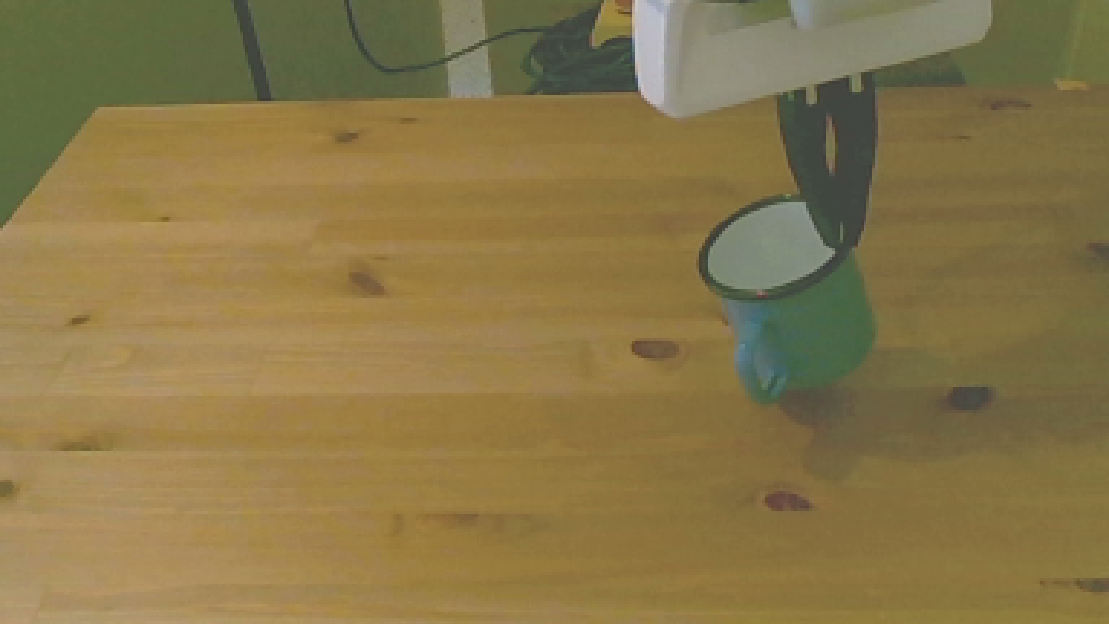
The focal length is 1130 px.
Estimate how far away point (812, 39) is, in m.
0.585
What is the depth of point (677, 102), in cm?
56.9
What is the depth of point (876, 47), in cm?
59.8
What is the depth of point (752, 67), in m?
0.577
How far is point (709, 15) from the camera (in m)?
0.566
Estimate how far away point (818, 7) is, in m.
0.582
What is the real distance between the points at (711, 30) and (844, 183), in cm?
12.4
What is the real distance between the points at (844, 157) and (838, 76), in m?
0.045
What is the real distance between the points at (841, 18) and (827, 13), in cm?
0.9
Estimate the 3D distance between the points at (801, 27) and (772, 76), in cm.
2.9
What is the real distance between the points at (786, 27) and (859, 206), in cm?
11.5
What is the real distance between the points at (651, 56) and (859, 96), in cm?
12.3
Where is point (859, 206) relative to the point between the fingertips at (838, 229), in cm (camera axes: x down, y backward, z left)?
-1.3, 1.2, -0.9
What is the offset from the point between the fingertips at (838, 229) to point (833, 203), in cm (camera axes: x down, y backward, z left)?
-1.5, 1.8, 0.7
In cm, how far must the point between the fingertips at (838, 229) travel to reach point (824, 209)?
2.5
